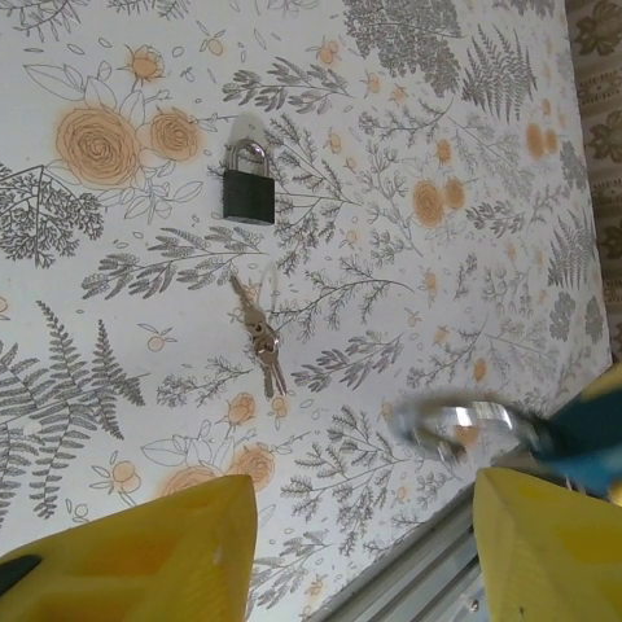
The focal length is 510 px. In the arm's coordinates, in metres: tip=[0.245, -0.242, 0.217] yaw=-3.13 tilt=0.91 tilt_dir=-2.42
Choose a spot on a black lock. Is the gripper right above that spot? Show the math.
Black lock: at (246, 193)
Going straight down, the gripper lands at: (69, 415)
Gap right in the image: about 0.086 m
Gap up in the image: about 0.123 m
Image right, in the arm's axes = (cos(yaw), sin(yaw)) = (cos(-3.13), sin(-3.13)) = (-1.000, -0.012)
Image up, in the arm's axes = (-sin(yaw), cos(yaw)) = (0.012, -1.000)
Move = gap right * image right + gap up * image up = 0.086 * (-1.000, -0.012) + 0.123 * (0.012, -1.000) = (-0.085, -0.124) m
Target = tip + move = (0.245, -0.242) + (-0.085, -0.124) = (0.160, -0.366) m
Length of the move = sqrt((-0.085)^2 + (-0.124)^2) = 0.150 m
Lined up (within 0.02 m)? 0.150 >= 0.02, so no
